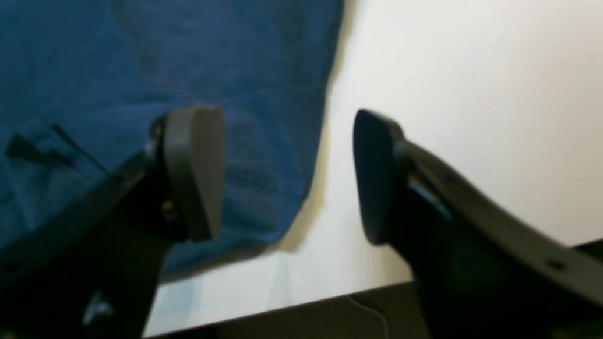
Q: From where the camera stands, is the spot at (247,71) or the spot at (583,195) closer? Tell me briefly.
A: The spot at (247,71), it seems.
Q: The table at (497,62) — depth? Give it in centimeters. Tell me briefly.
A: About 22.6 centimeters.
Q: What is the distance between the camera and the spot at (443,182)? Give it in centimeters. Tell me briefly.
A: The camera is 7.5 centimeters from the spot at (443,182).
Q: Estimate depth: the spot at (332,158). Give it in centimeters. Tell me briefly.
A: 20.1 centimeters from the camera.
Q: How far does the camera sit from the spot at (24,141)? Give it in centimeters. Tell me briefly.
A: 17.7 centimeters.
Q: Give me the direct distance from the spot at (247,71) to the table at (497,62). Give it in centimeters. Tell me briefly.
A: roughly 17.4 centimeters
